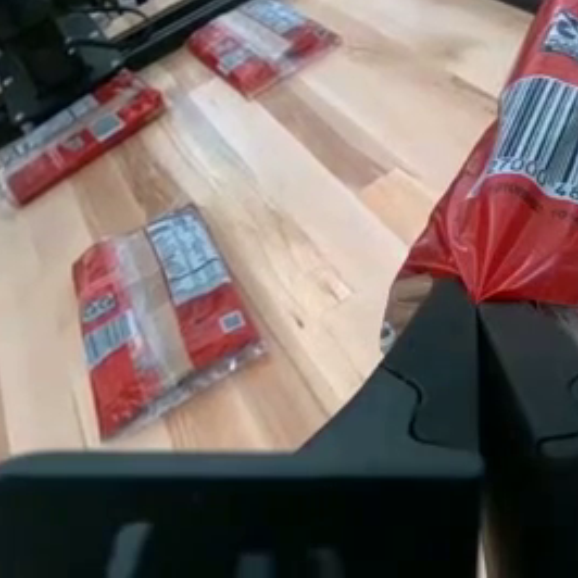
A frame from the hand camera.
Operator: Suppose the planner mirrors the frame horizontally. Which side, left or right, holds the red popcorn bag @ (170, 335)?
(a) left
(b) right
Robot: (b)
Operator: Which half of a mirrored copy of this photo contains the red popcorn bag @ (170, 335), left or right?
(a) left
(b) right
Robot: (b)
